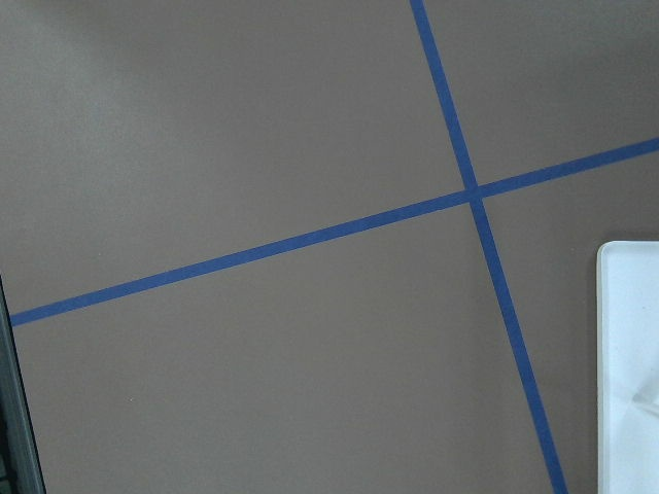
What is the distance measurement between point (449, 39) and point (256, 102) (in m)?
0.164

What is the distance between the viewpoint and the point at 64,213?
408 millimetres

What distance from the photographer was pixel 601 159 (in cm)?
36.8

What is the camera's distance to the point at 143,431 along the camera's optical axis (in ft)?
1.275

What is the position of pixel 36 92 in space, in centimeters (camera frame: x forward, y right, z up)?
(41.8, -25.7, 13.8)

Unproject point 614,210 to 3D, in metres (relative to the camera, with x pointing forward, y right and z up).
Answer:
(0.365, 0.217, 0.030)

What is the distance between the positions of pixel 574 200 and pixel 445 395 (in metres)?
0.180

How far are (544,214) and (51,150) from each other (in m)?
0.412

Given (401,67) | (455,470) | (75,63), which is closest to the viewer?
(455,470)

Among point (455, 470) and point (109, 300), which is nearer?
point (455, 470)

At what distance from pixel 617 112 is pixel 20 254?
50.1 cm

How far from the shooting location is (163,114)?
0.405 m

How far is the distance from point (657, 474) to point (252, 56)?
0.450 m

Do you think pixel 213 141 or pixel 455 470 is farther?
pixel 213 141

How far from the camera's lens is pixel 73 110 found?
413 millimetres

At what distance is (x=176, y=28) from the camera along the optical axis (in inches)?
16.11

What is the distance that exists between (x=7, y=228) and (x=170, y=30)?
221mm

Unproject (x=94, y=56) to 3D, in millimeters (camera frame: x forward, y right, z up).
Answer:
(415, -205, 169)

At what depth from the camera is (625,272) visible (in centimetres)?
35.8

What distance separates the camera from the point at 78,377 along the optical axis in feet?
1.302

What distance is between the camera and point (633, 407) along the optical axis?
0.352m

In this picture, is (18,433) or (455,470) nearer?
(455,470)

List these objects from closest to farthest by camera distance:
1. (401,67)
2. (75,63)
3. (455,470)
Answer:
(455,470), (401,67), (75,63)
